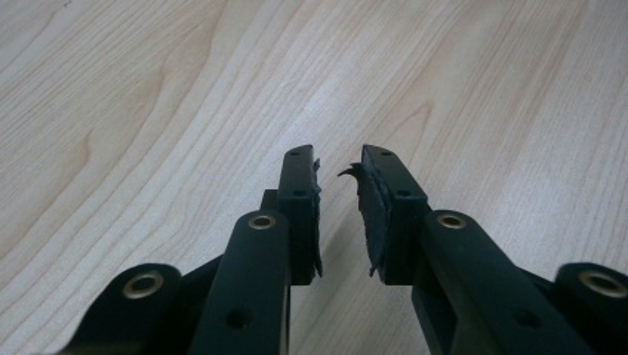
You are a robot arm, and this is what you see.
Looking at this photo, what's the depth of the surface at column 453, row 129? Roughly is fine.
~14 cm.
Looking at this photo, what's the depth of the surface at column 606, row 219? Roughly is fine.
~12 cm.
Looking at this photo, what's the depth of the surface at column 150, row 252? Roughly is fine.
~13 cm.
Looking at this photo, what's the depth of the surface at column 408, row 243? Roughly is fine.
~8 cm.
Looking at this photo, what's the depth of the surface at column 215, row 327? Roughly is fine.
~5 cm.
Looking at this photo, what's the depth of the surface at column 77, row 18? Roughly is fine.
~20 cm.
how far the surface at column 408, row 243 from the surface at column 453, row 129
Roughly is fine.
~8 cm.
